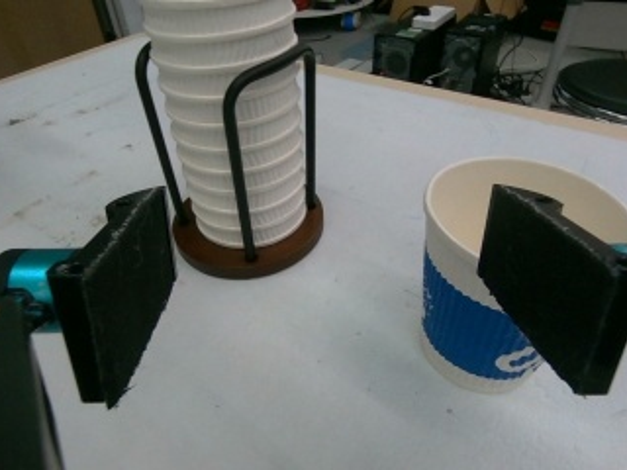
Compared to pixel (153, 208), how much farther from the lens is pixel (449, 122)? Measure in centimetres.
32.5cm
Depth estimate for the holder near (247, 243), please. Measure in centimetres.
25.5cm
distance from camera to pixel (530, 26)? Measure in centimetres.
257.0cm
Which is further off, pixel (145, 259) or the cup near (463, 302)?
the cup near (463, 302)
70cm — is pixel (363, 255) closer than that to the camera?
yes
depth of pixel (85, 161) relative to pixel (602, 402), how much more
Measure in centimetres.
18.2cm
